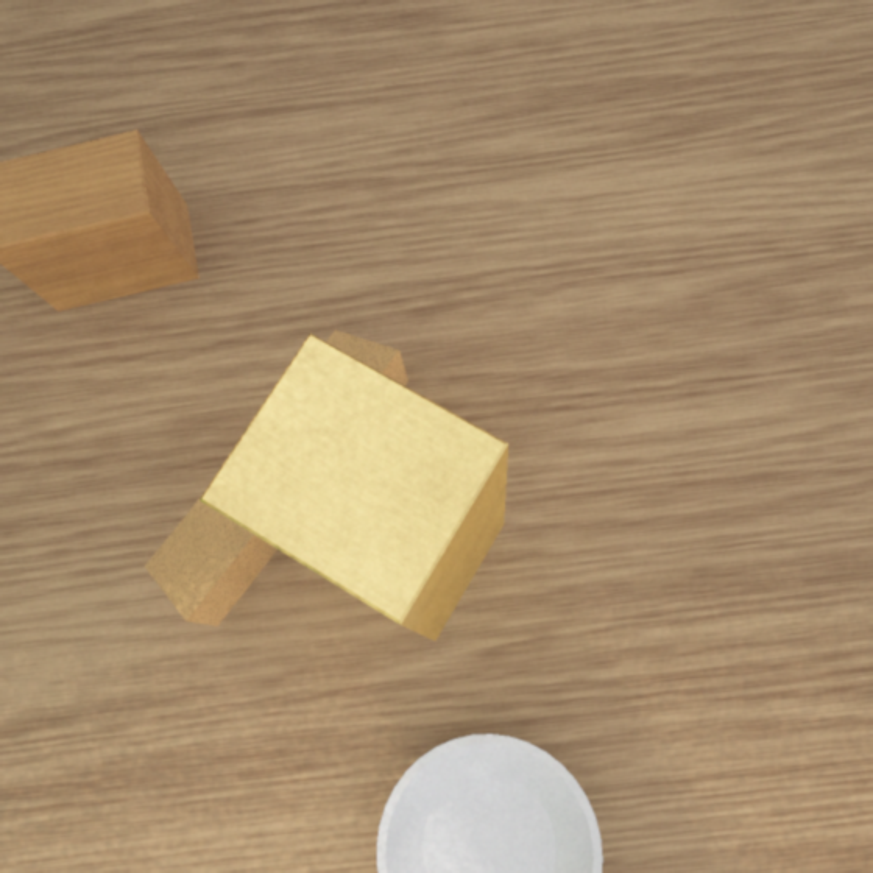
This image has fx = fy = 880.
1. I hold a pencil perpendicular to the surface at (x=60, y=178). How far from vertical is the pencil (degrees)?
0
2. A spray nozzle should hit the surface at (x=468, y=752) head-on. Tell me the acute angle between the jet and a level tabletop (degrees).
39
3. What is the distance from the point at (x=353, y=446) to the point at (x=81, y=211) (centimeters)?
17.9
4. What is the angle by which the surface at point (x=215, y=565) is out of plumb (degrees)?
47
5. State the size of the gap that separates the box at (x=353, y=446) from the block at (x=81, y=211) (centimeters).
11.2
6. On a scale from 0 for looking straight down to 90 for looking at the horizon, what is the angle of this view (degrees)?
15
